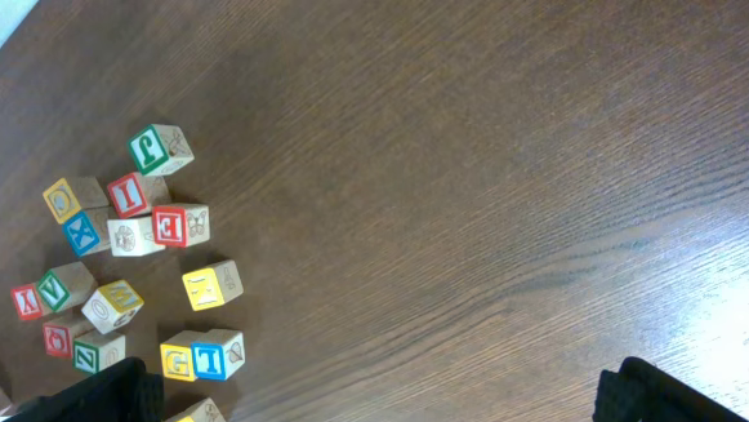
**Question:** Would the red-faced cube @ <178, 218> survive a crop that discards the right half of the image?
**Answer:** yes

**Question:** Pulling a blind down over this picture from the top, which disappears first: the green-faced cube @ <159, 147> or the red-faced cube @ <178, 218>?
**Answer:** the green-faced cube

